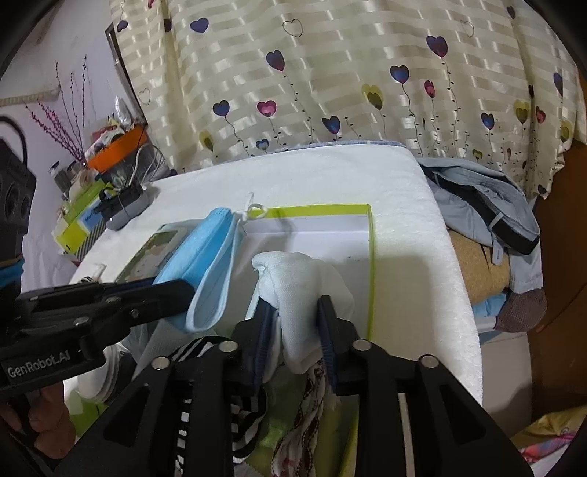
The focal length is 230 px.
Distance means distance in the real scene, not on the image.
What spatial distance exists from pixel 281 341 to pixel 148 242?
0.197 metres

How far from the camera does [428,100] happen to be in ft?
1.342

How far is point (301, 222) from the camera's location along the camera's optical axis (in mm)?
237

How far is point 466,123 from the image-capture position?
421mm

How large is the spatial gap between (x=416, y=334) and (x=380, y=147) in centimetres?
31.9

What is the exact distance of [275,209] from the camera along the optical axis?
0.783 ft

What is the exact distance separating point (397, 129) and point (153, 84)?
67.5 centimetres

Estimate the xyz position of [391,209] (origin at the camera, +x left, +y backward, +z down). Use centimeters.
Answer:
(-11.3, -23.8, -4.2)

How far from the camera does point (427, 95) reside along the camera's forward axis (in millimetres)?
399

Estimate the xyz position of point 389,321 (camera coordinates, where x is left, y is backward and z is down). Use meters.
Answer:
(-0.075, -0.156, 0.058)

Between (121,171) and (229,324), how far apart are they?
857mm

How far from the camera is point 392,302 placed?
166 millimetres

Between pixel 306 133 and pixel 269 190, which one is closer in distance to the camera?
pixel 269 190

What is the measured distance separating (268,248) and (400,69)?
494 mm

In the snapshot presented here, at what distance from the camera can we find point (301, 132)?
58.4 centimetres

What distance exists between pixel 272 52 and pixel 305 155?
0.339 metres

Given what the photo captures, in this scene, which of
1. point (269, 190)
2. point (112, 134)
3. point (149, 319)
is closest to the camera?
point (149, 319)

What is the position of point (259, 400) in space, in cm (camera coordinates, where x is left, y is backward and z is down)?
(1.7, -9.9, 8.2)

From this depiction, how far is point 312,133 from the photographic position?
22.97 inches

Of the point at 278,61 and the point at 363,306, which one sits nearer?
the point at 363,306

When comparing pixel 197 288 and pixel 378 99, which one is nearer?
pixel 197 288

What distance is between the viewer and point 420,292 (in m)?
0.163

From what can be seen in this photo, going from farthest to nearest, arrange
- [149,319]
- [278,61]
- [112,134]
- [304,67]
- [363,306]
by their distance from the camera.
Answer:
1. [112,134]
2. [278,61]
3. [304,67]
4. [363,306]
5. [149,319]
